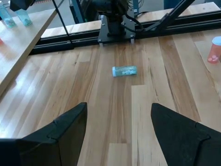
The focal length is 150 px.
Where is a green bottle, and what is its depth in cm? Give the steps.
Position in the image: (124, 71)
Edge pixels: (112, 71), (137, 70)
Size in pixels = √((137 − 112)² + (71 − 70)²) = 25 px
Real size ≈ 6.4 cm
Depth = focal length × real size ÷ size in pixels = 150 × 6.4 ÷ 25 = 38.4 cm
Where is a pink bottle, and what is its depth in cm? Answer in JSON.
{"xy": [215, 49], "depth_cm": 34.4}
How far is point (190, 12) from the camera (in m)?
0.535
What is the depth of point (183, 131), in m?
0.070
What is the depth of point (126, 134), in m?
0.296
